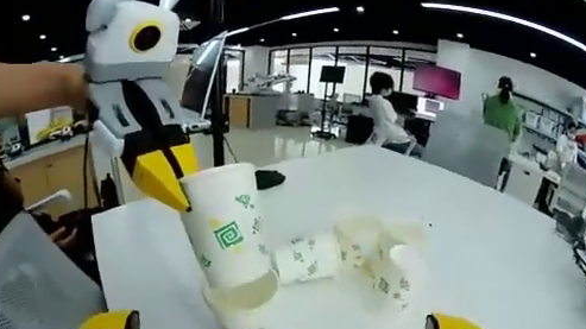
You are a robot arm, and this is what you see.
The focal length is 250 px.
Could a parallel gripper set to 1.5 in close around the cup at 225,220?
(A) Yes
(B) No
B
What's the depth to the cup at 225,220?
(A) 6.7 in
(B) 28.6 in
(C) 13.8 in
A
